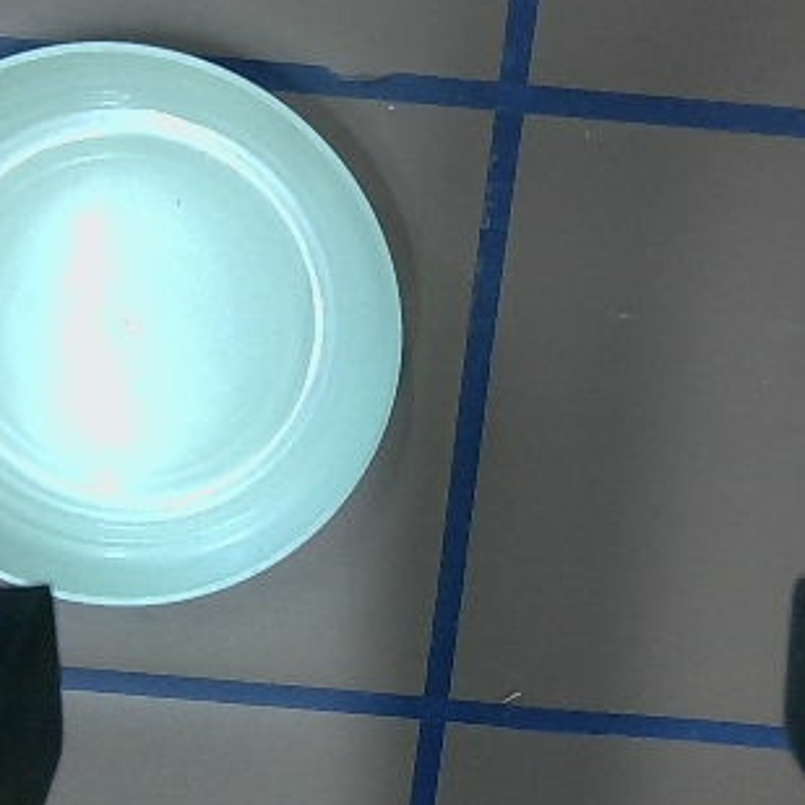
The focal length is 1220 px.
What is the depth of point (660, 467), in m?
0.453
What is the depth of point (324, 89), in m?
0.421
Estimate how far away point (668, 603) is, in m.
0.466
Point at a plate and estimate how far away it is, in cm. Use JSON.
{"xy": [113, 293], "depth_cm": 43.2}
